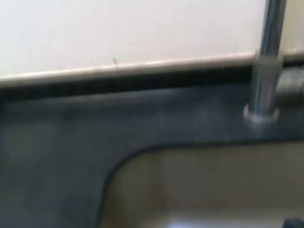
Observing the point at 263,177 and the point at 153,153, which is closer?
the point at 153,153

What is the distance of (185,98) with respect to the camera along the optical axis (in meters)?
0.52

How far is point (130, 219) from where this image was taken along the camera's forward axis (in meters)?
0.46

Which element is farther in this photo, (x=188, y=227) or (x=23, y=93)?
(x=23, y=93)

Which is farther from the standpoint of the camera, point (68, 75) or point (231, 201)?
point (68, 75)

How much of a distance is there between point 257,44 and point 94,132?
30.0 cm

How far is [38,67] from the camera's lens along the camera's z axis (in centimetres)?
53.6

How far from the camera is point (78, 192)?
1.270 ft

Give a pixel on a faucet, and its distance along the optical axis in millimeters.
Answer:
(271, 34), 403 millimeters

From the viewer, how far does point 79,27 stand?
49.3 centimetres

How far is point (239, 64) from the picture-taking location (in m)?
0.52

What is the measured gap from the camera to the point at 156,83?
21.16 inches

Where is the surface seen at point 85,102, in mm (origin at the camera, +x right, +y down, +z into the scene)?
(-122, -21, 550)

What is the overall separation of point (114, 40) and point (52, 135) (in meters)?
0.19

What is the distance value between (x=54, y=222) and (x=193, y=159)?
0.693 feet

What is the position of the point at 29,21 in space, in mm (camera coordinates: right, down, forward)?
(-201, -152, 488)

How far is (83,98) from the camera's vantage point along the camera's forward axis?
1.827ft

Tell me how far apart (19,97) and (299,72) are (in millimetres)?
471
